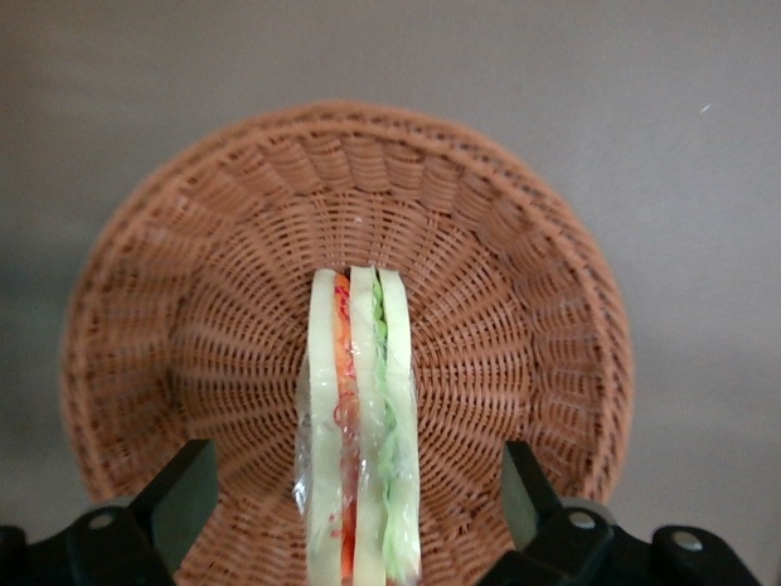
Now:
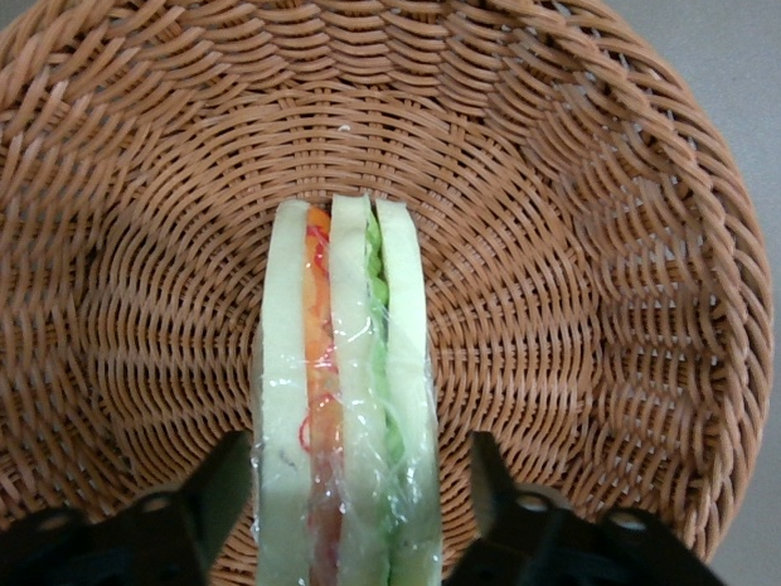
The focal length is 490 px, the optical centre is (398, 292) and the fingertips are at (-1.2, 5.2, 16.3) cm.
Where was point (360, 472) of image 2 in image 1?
[370, 435]
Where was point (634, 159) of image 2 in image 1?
[540, 247]
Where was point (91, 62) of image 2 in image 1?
[203, 186]
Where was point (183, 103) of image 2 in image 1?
[251, 204]
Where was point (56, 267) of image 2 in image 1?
[159, 311]
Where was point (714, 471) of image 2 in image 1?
[600, 447]
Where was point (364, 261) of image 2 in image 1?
[372, 309]
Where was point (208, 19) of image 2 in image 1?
[276, 160]
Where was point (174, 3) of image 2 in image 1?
[258, 153]
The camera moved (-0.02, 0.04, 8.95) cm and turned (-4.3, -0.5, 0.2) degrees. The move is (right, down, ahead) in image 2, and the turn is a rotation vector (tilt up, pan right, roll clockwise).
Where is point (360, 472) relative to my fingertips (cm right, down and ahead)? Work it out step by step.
In image 1: (370, 435)
Lens distortion: small
Without the rotation = (370, 435) rotated by (4.3, 0.5, -0.2) degrees = (375, 396)
Disparity in y = 396 − 472 = -76 px
Pixels from centre = 396 − 292 = 104 px
Depth = (focal length × move down − pixels from centre × move ahead) ÷ disparity = (490 × 0.04 − 104 × 8.95) ÷ (-76) = (19.6 − 930.8) ÷ (-76) = -911.2 ÷ (-76) = 12.0 cm
Right of the camera = (x − centre x) × depth ÷ focal length = (360 − 398) × 12.0 ÷ 490 = -0.9 cm
Down from the camera = (y − centre y) × depth ÷ focal length = (472 − 292) × 12.0 ÷ 490 = 4.4 cm
From the fingertips = (right, down, depth) − fingertips = (-0.9, 4.4, 12.0) − (-1.2, 5.2, 16.3) = (0.3, -0.8, -4.3) cm
If I closed now, would that point be between the fingertips? maybe
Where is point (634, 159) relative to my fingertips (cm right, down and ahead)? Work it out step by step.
In image 1: (540, 247)
Lens distortion: small
Without the rotation = (540, 247) rotated by (4.3, 0.5, -0.2) degrees = (546, 209)
Disparity in x = 546 − 634 = -88 px
Pixels from centre = 546 − 398 = 148 px
Depth = (focal length × move right − pixels from centre × move ahead) ÷ disparity = (490 × (-0.02) − 148 × 8.95) ÷ (-88) = (-9.8 − 1324.6) ÷ (-88) = -1334.4 ÷ (-88) = 15.2 cm
Right of the camera = (x − centre x) × depth ÷ focal length = (634 − 398) × 15.2 ÷ 490 = 7.3 cm
Down from the camera = (y − centre y) × depth ÷ focal length = (159 − 292) × 15.2 ÷ 490 = -4.1 cm
From the fingertips = (right, down, depth) − fingertips = (7.3, -4.1, 15.2) − (-1.2, 5.2, 16.3) = (8.5, -9.3, -1.1) cm
If I closed now, would that point be between the fingertips? no
